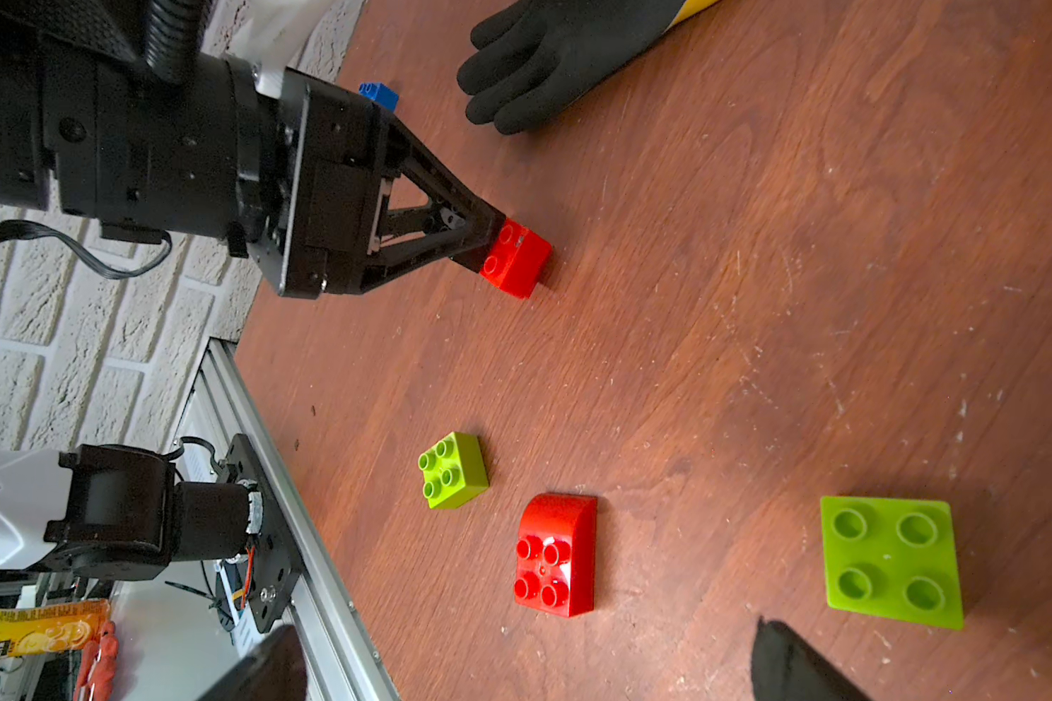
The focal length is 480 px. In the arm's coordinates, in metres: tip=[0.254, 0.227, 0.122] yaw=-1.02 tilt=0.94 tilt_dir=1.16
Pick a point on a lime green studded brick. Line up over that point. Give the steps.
Lime green studded brick: at (889, 540)
Where the gripper would land: (721, 590)
Offset right in the picture ≈ 0.056 m
Offset up in the picture ≈ 0.020 m
Picture right, in the arm's axes = (cos(yaw), sin(yaw)) = (cos(-1.02), sin(-1.02)) = (0.523, -0.852)
Picture up, in the arm's axes = (-sin(yaw), cos(yaw)) = (0.852, 0.523)
Move = offset right × picture right + offset up × picture up = 0.056 × (0.523, -0.852) + 0.020 × (0.852, 0.523) = (0.046, -0.037) m
Target = tip + move = (0.254, 0.227) + (0.046, -0.037) = (0.300, 0.190) m
Distance to move = √(0.046² + (-0.037)²) = 0.059 m
Lined up before the move (within 0.02 m)? 0.059 ≥ 0.02, so no
